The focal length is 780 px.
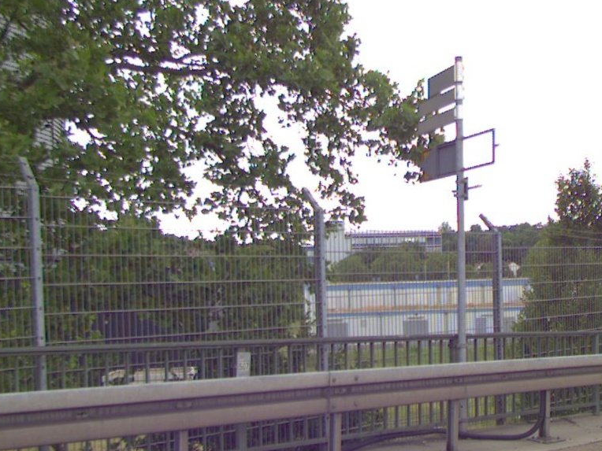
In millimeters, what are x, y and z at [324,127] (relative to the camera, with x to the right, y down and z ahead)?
(331, -1266, 10687)

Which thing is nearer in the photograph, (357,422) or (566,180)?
(357,422)

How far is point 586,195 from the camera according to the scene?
14072 millimetres

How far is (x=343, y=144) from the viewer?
12468 mm

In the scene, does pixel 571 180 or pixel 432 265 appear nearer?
pixel 432 265

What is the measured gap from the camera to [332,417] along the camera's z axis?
6.87 metres

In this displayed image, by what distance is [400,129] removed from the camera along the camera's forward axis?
432 inches

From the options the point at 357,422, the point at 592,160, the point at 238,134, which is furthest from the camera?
the point at 592,160

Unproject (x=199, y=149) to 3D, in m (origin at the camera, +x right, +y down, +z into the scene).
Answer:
(-1.42, -1.04, 11.46)

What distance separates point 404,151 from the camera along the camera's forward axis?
11075 mm

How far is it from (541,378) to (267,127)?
4632 mm

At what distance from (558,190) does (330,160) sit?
16.2 feet

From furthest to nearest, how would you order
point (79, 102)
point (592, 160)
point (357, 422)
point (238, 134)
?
1. point (592, 160)
2. point (238, 134)
3. point (357, 422)
4. point (79, 102)

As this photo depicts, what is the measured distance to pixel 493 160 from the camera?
291 inches

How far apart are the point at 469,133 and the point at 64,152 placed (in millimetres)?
3839

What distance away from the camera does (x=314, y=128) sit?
10746 mm

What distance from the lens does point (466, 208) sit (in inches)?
306

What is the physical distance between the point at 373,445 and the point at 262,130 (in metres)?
20.8

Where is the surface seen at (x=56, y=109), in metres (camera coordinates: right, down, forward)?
(-2.31, -1.04, 7.75)

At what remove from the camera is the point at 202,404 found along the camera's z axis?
5178 millimetres

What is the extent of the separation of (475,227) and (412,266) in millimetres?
1072

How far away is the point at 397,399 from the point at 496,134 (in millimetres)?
2629

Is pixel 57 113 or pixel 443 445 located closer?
pixel 57 113
